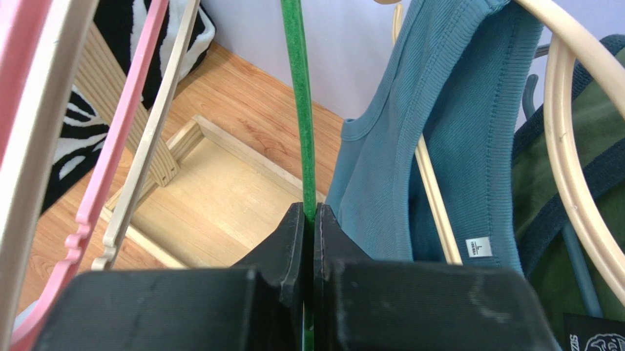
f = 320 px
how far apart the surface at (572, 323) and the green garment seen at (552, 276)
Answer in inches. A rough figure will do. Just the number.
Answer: 2
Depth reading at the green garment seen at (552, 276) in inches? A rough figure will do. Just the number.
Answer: 8
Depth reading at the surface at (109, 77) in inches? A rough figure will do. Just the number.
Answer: 13
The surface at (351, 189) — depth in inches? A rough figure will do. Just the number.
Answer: 13
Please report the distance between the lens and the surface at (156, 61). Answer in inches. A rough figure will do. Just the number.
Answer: 23
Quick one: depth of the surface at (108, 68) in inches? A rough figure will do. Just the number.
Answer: 13
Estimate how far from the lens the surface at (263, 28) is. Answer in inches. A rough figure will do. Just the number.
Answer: 23
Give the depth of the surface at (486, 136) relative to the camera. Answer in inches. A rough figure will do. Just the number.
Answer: 7
